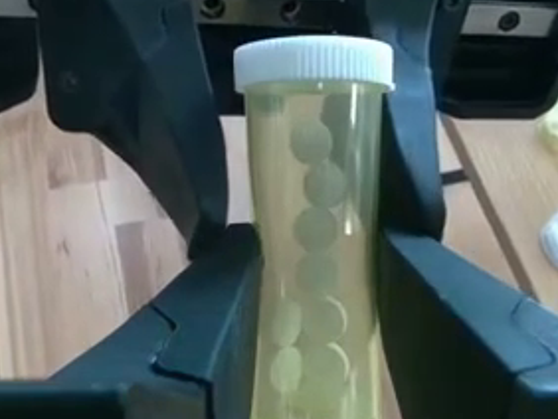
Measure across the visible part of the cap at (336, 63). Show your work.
True size ≈ 2.6 cm
Edges: (234, 67), (392, 61)
Size in pixels = √((392 − 234)² + (67 − 61)²) = 158 px
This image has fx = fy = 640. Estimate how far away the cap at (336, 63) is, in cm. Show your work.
Distance = focal length × true size / size in pixels = 640 × 2.6 / 158 = 10.5 cm
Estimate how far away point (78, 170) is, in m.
0.496
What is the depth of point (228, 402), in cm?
6.9
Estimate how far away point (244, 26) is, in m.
0.157
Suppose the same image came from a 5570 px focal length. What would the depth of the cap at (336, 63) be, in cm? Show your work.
Distance = focal length × true size / size in pixels = 5570 × 2.6 / 158 = 91.7 cm
